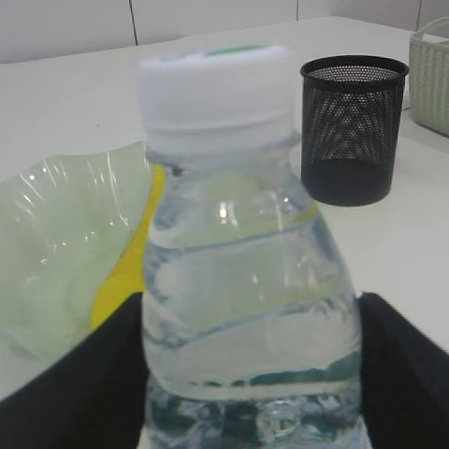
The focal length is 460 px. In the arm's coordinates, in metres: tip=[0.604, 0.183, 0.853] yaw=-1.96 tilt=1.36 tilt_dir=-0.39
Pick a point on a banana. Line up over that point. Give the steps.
Banana: at (119, 280)
Going straight down, the gripper lands: below the picture
Offset right in the picture ≈ -0.073 m
Offset up in the picture ≈ 0.107 m
Picture right, in the arm's axes = (cos(yaw), sin(yaw)) = (cos(-1.96), sin(-1.96)) = (-0.379, -0.925)
Picture up, in the arm's axes = (-sin(yaw), cos(yaw)) = (0.925, -0.379)
Move = offset right * picture right + offset up * picture up = -0.073 * (-0.379, -0.925) + 0.107 * (0.925, -0.379) = (0.127, 0.027) m
New position = tip + move = (0.604, 0.183) + (0.127, 0.027) = (0.731, 0.210) m
Length of the move = sqrt(0.127^2 + 0.027^2) = 0.130 m
Lined up already (within 0.02 m)? 0.130 >= 0.02, so no
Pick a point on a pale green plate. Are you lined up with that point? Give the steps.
Pale green plate: at (30, 244)
Going straight down, the gripper lands: below the picture
Offset right in the picture ≈ -0.149 m
Offset up in the picture ≈ 0.164 m
Picture right, in the arm's axes = (cos(yaw), sin(yaw)) = (cos(-1.96), sin(-1.96)) = (-0.379, -0.925)
Picture up, in the arm's axes = (-sin(yaw), cos(yaw)) = (0.925, -0.379)
Move = offset right * picture right + offset up * picture up = -0.149 * (-0.379, -0.925) + 0.164 * (0.925, -0.379) = (0.208, 0.076) m
New position = tip + move = (0.604, 0.183) + (0.208, 0.076) = (0.812, 0.259) m
Length of the move = sqrt(0.208^2 + 0.076^2) = 0.221 m
Lined up (within 0.02 m)? 0.221 >= 0.02, so no
